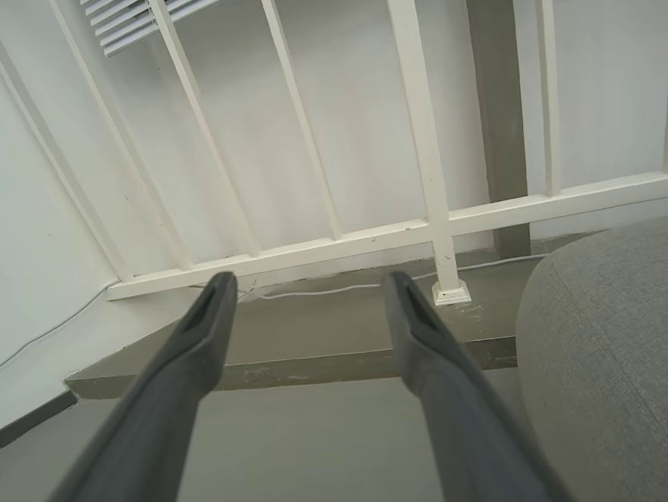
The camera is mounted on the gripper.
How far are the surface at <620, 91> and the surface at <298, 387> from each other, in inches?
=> They're about 34.7 in apart.
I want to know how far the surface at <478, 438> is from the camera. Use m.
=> Depth: 0.066 m.
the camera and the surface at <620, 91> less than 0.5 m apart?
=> nope
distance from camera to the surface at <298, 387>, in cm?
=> 77.8 cm from the camera.
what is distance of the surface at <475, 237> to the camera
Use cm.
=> I'd estimate 98.5 cm.
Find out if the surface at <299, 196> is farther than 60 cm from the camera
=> yep
